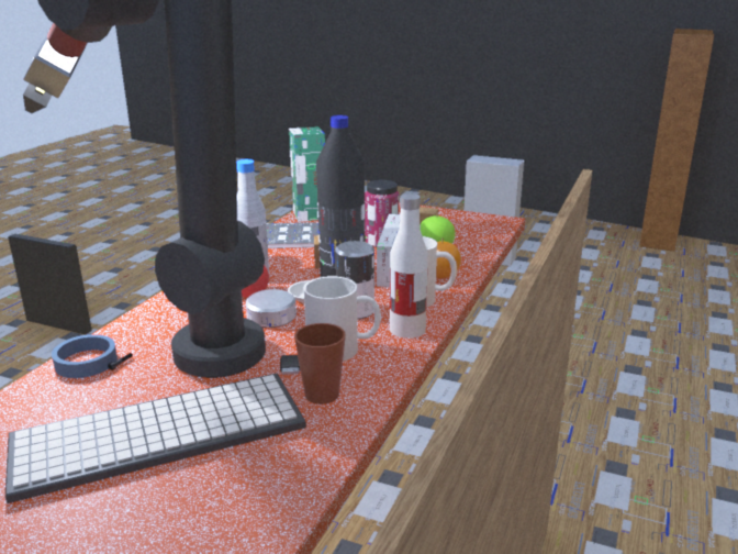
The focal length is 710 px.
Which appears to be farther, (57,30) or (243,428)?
(57,30)

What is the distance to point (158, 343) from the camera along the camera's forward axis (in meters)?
1.149

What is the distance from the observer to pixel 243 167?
128.0 centimetres

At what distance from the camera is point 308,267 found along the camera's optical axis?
1.430 metres

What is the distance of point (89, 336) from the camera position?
1121 mm

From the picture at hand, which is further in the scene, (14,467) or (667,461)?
(667,461)

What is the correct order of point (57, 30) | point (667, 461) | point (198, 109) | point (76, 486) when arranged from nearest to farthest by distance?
point (76, 486) → point (198, 109) → point (57, 30) → point (667, 461)

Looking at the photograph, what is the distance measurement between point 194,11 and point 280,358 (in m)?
0.505

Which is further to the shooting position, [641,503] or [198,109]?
[641,503]

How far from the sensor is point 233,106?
0.945 meters

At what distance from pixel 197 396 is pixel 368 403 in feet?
0.776

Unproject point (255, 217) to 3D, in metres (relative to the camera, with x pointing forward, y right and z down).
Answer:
(1.306, -0.209, -0.110)

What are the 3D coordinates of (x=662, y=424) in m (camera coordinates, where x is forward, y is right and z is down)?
(2.495, 1.031, 0.519)

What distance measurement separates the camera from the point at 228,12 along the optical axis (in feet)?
2.915

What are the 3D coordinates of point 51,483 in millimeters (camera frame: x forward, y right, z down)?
(822, -367, 238)

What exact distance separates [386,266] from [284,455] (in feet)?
1.707

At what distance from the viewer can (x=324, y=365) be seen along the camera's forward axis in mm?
956

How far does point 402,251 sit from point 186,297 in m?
0.333

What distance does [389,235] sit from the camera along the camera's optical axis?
1360 millimetres

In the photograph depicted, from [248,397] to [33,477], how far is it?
27.8 cm

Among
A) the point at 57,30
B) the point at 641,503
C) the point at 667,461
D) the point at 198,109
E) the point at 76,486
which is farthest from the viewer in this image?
the point at 667,461

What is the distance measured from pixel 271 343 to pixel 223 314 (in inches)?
5.03

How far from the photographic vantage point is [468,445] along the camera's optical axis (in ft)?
2.576
